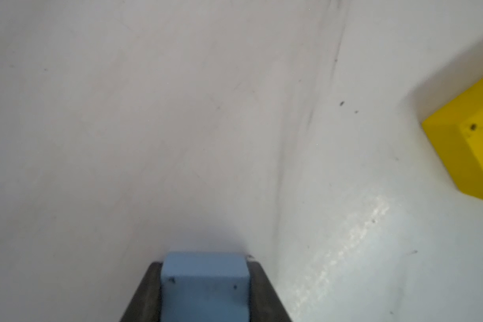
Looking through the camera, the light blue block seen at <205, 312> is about 3.2 inches away.
